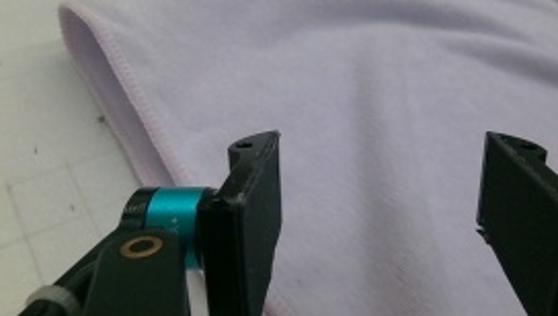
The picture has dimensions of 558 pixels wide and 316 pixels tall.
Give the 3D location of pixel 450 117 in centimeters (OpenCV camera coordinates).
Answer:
(9.3, -2.2, 23.2)

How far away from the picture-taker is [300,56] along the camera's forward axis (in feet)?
0.814

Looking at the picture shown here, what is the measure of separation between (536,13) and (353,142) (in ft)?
0.756

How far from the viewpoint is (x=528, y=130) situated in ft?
0.770

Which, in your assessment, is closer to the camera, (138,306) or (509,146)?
(138,306)

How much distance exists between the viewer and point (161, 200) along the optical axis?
8.3 centimetres

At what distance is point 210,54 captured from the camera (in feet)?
0.779

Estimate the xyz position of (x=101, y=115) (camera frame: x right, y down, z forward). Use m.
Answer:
(-0.076, -0.018, 0.203)

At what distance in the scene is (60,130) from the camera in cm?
19.5

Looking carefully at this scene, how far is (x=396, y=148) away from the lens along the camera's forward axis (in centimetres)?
21.3

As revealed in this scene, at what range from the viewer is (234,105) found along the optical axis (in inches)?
8.53

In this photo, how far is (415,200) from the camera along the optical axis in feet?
0.638

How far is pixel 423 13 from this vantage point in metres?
0.297

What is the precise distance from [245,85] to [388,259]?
0.363 feet

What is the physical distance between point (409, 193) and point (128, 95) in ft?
0.425

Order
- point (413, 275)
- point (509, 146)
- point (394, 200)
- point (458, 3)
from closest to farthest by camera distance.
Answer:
1. point (509, 146)
2. point (413, 275)
3. point (394, 200)
4. point (458, 3)

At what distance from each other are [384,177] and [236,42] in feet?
0.367

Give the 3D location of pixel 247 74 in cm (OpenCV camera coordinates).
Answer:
(-1.6, -4.3, 23.2)

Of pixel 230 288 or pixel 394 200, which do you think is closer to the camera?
pixel 230 288

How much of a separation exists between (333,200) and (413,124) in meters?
0.069

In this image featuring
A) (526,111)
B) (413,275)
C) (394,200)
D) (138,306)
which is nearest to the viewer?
(138,306)

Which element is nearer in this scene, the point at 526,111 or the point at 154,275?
the point at 154,275

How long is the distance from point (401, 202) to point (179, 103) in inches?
4.36
